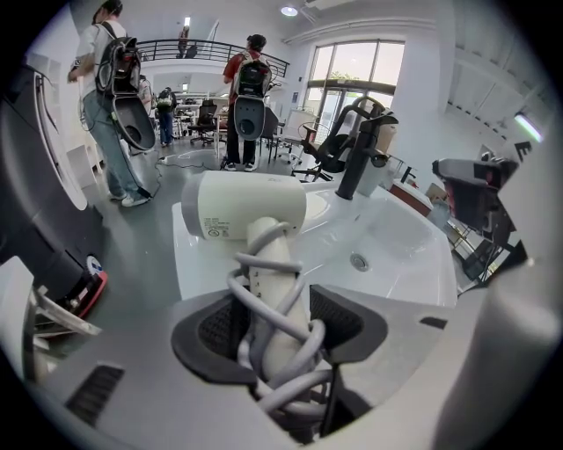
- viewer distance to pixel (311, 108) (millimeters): 4236
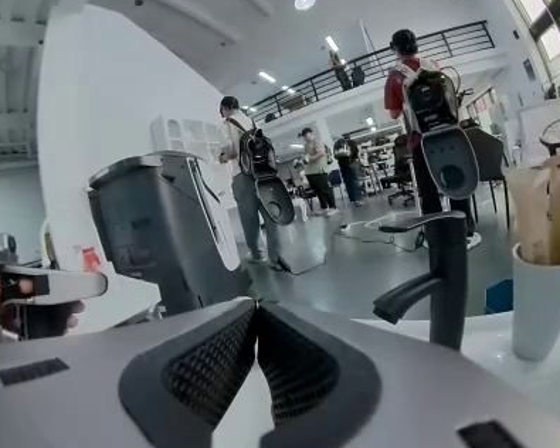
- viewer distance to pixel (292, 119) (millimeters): 5171
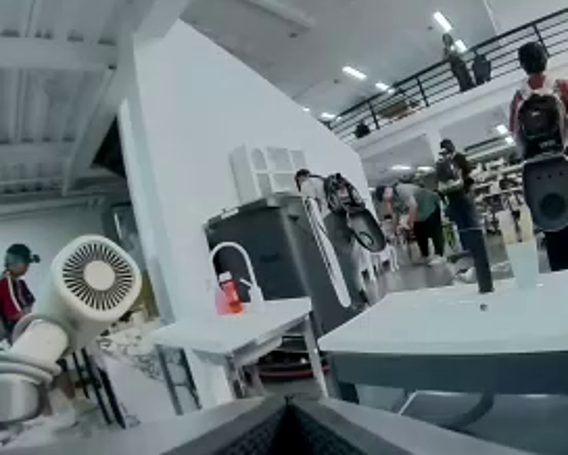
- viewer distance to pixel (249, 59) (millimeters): 6617
